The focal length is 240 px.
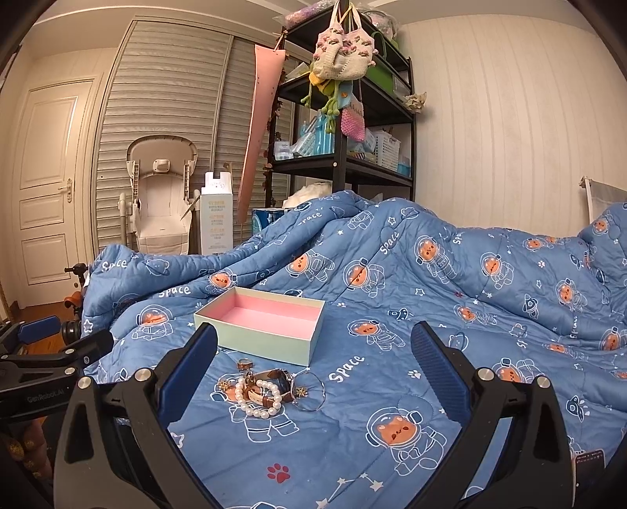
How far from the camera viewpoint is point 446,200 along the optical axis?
131.2 centimetres

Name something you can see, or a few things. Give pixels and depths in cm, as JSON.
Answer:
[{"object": "watch", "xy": [280, 382], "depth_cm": 28.3}]

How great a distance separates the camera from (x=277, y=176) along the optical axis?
2.049 m

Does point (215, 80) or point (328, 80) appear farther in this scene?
point (215, 80)

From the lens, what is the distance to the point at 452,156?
121.9cm

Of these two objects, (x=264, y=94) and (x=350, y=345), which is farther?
(x=264, y=94)

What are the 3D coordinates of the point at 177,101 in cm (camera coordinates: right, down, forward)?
(-93.6, -104.8, 122.8)

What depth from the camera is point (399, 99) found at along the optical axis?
1180 mm

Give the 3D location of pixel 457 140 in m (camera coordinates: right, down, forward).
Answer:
(0.888, -0.690, 1.175)

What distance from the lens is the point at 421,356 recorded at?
94mm

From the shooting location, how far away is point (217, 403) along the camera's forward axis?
23.0cm

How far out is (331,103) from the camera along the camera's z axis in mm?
768

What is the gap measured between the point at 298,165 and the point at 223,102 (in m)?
1.042

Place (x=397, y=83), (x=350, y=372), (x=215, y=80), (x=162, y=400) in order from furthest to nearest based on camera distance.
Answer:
(x=215, y=80), (x=397, y=83), (x=350, y=372), (x=162, y=400)

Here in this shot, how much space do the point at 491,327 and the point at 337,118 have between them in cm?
86.6

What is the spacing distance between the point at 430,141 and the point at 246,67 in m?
1.553

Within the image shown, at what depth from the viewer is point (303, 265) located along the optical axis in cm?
57.9

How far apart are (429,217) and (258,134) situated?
0.831 m
